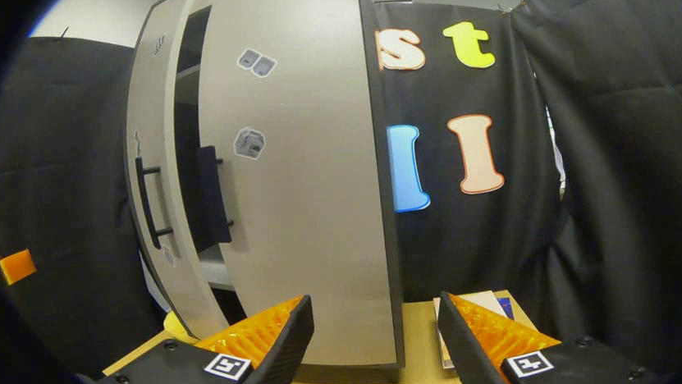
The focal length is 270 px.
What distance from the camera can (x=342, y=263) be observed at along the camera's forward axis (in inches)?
13.10

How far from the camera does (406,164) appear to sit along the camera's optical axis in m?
0.77

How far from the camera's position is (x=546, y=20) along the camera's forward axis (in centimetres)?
51.8

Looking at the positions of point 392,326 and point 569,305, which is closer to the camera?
point 392,326

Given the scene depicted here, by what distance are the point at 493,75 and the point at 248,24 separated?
93.5 cm

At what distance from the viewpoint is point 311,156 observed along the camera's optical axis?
1.014ft

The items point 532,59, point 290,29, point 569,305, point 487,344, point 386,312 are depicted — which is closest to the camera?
point 487,344

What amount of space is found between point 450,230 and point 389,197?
0.60 metres

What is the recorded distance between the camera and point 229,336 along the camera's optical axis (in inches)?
3.72

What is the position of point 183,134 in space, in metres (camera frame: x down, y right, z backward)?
(-0.148, -0.373, -0.516)

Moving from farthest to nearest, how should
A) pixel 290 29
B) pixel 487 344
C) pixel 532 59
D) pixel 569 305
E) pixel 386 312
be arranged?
pixel 532 59 > pixel 569 305 > pixel 386 312 > pixel 290 29 > pixel 487 344

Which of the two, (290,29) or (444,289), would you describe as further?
(444,289)

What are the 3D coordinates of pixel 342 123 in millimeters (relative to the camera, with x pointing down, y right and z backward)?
(-92, 1, -300)

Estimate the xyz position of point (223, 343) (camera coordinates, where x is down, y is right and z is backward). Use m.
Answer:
(0.074, -0.054, -0.087)

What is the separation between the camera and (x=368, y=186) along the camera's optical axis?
0.31m

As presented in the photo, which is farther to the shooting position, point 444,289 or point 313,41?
point 444,289

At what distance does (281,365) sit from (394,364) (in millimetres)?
403

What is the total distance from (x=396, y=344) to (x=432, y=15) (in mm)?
1248

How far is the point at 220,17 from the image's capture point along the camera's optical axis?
282 millimetres

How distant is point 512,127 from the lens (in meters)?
0.81

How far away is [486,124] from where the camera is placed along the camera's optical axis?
802 mm

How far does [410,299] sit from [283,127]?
2.635 feet

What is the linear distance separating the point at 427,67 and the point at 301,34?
0.69m
